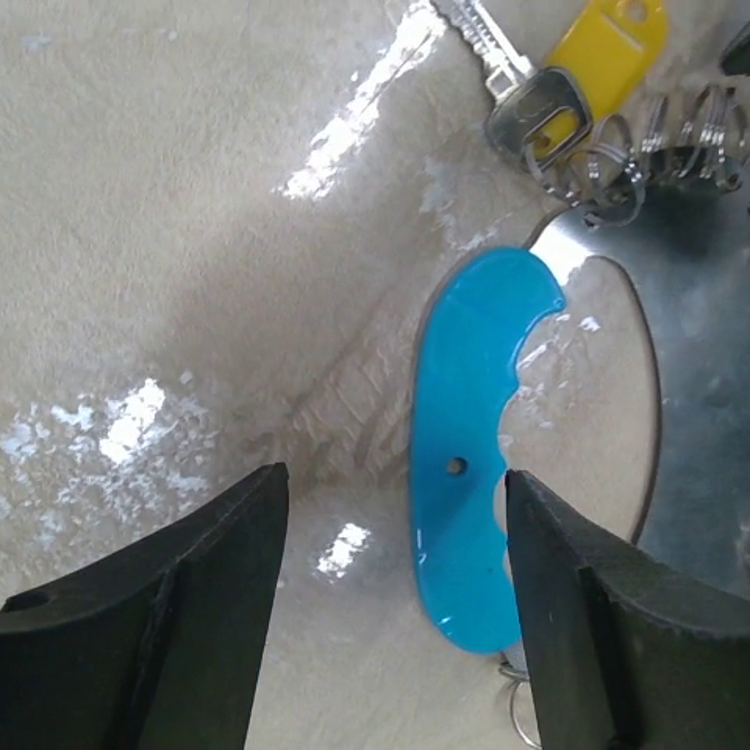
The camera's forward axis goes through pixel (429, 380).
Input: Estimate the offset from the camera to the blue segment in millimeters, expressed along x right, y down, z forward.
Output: 14, -16, 159
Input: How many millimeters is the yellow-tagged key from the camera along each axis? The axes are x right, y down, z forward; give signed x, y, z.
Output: 46, -83, 151
